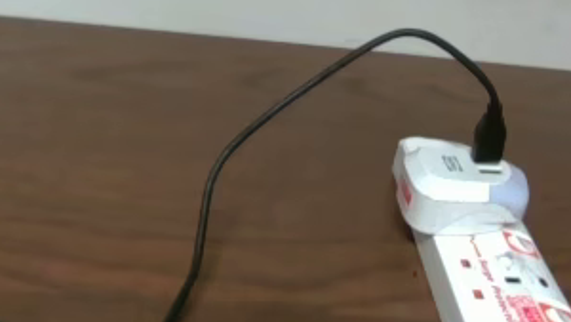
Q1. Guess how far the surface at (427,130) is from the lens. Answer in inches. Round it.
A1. 20

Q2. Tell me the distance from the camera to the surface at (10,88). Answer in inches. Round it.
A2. 19

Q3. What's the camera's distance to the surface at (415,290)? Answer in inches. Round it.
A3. 14

